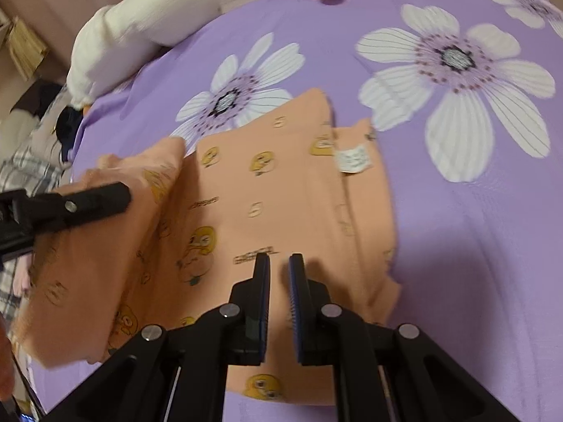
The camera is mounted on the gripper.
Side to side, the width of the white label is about 2 centimeters.
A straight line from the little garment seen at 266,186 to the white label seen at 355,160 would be 7 centimeters long.
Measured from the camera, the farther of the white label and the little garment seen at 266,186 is the little garment.
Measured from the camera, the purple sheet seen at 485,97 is 15 centimeters away.
